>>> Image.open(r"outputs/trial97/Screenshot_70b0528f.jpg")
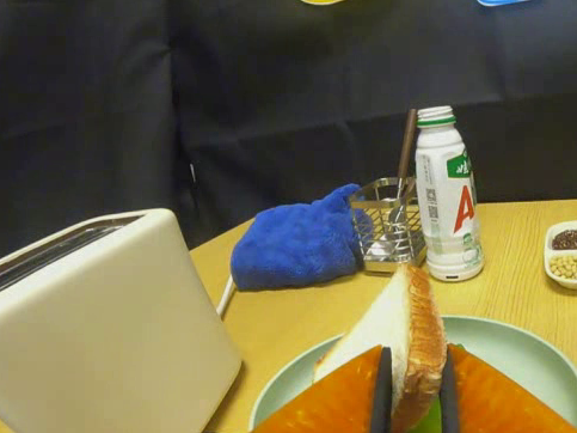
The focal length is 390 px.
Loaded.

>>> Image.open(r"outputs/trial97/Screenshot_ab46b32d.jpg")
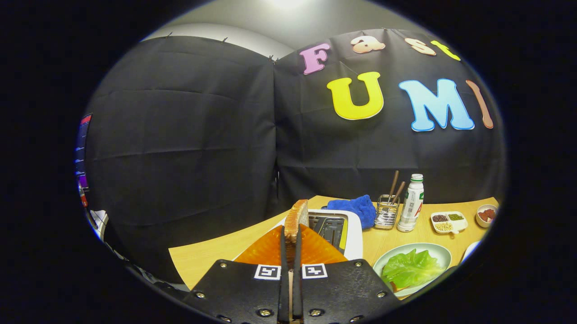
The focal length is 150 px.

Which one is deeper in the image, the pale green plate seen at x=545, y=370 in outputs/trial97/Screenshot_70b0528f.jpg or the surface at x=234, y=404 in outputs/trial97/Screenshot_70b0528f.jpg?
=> the surface at x=234, y=404 in outputs/trial97/Screenshot_70b0528f.jpg
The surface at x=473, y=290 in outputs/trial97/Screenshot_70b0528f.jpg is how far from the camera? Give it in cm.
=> 36cm
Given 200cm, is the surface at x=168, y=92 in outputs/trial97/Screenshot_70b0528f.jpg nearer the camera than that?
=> yep
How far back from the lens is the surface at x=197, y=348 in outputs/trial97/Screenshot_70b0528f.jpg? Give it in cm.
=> 28cm
